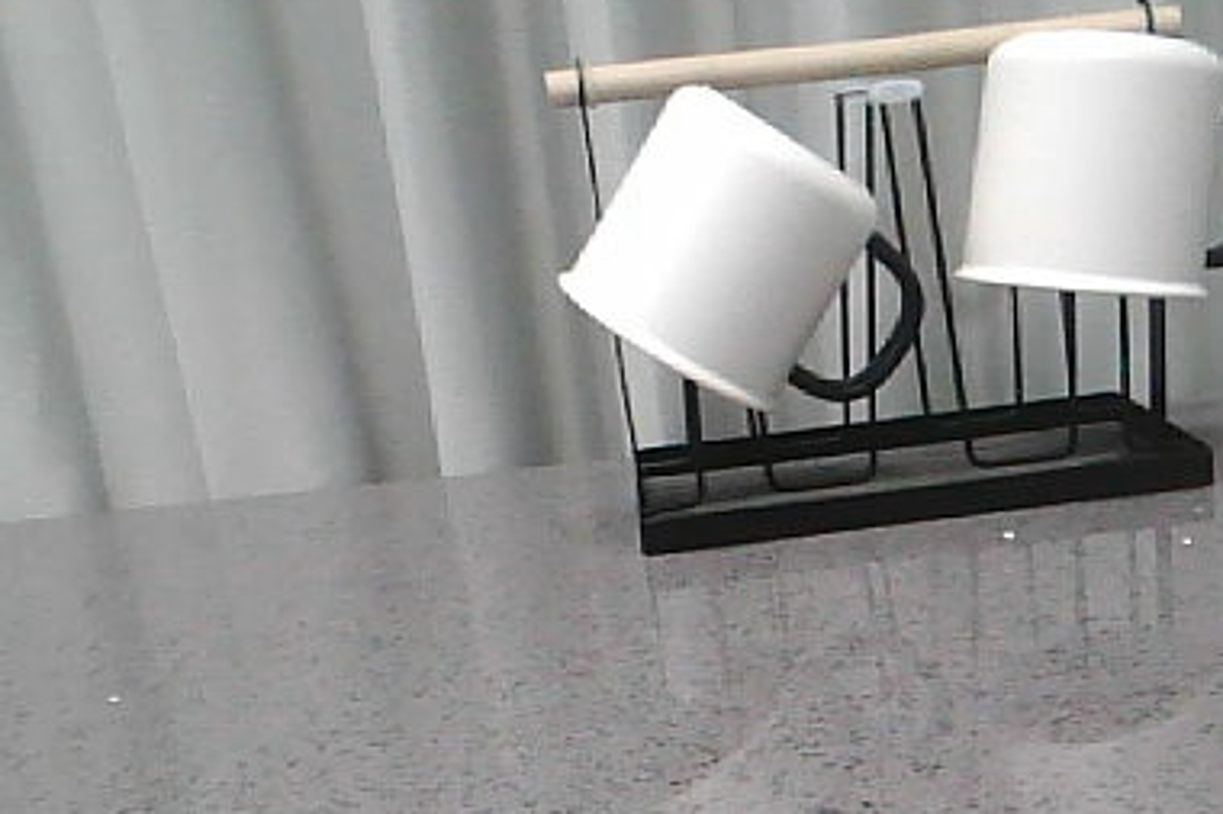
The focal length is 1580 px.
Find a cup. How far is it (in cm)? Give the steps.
Location: (1102, 117)
Edges: (1111, 291), (1143, 36)
Apparent size = √((1143 − 1111)² + (291 − 36)²) = 257 px
Physical size ≈ 8.5 cm
Distance from the camera = focal length × physical size / apparent size = 1580 × 8.5 / 257 = 52.3 cm
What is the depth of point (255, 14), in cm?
71.3
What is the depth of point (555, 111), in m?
0.743
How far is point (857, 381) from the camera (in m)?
0.612
